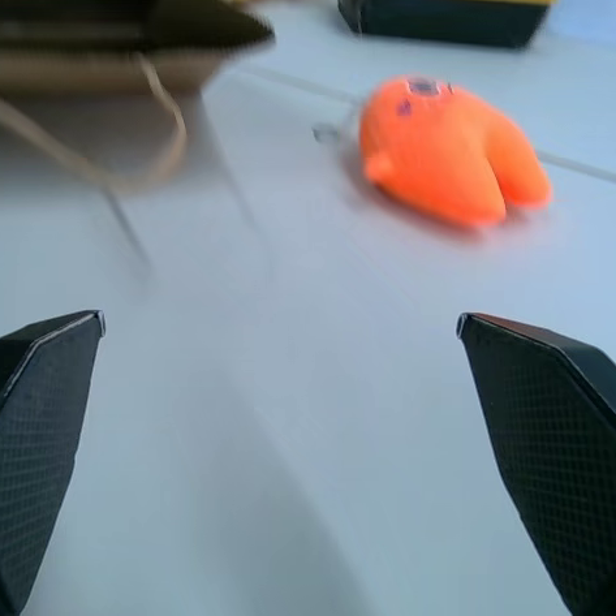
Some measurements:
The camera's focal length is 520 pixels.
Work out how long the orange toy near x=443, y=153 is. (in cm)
Approximately 10.4 centimeters.
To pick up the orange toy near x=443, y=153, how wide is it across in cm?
About 6.4 centimeters.
